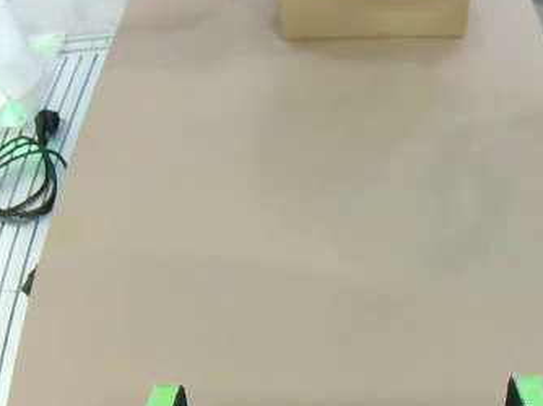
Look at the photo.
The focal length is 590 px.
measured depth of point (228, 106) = 70.2 cm
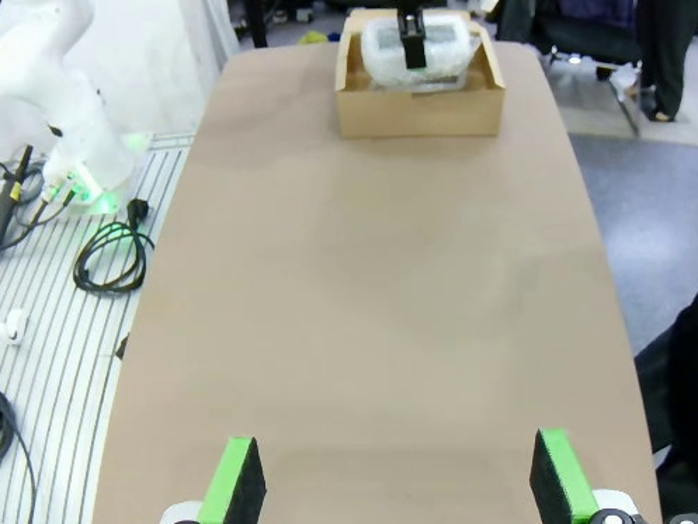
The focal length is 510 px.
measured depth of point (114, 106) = 199.6 cm
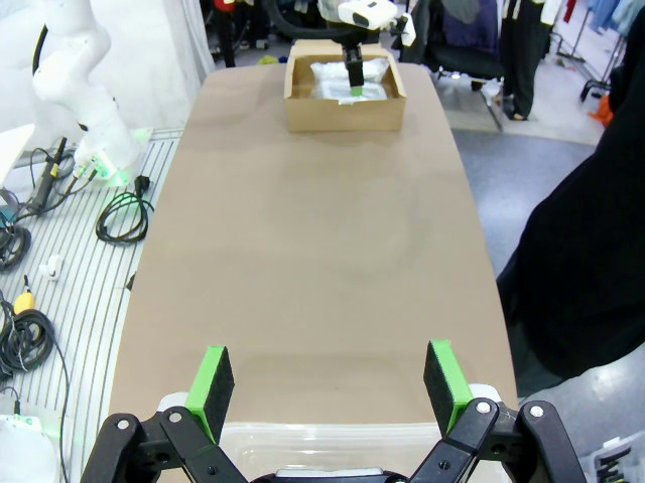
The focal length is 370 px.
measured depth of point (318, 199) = 64.6 cm
